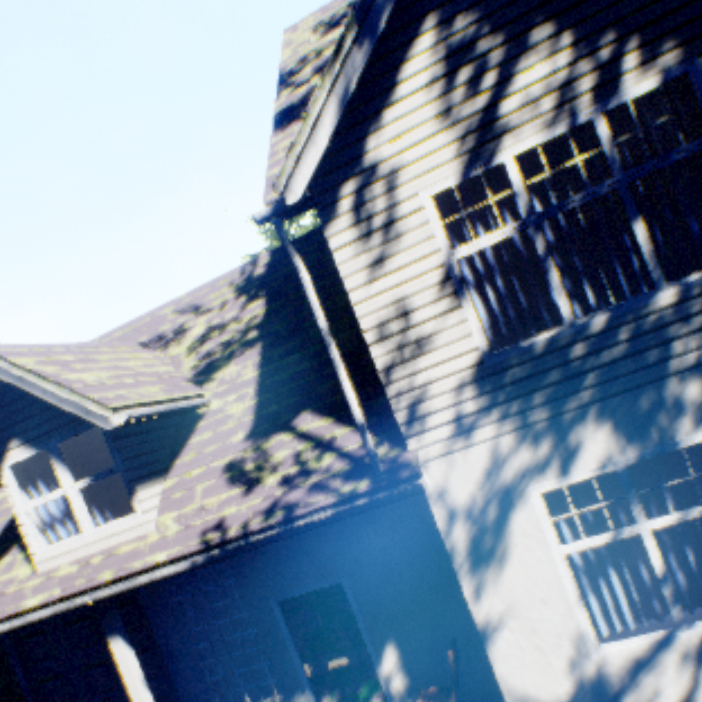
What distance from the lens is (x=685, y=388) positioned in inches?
303

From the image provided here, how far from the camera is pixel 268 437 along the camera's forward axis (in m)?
9.88

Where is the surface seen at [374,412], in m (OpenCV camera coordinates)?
(0.27, 0.85, 9.24)

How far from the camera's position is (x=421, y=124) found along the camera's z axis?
8372mm

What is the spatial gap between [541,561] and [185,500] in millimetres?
4752

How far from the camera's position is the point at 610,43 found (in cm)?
790

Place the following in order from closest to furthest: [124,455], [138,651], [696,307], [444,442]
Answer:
[696,307], [444,442], [124,455], [138,651]

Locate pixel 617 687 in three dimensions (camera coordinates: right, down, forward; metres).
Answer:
(2.96, 3.79, 7.82)

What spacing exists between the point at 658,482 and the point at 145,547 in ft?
21.0

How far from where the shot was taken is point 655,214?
8.16m

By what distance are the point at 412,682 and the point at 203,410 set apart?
5.13m

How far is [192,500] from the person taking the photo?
9.62 meters

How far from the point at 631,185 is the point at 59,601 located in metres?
8.84

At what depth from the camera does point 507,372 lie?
320 inches

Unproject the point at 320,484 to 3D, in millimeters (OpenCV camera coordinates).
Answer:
(-396, 1683, 8688)

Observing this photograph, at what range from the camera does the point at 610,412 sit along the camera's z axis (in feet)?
25.8

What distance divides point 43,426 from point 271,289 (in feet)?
15.8

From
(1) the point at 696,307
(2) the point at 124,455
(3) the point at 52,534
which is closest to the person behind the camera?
(1) the point at 696,307

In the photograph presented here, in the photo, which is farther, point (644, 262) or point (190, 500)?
point (190, 500)

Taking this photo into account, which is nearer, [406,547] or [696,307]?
[696,307]

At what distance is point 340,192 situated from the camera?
860 cm

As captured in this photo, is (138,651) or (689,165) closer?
(689,165)

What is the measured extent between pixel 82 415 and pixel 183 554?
2256 mm
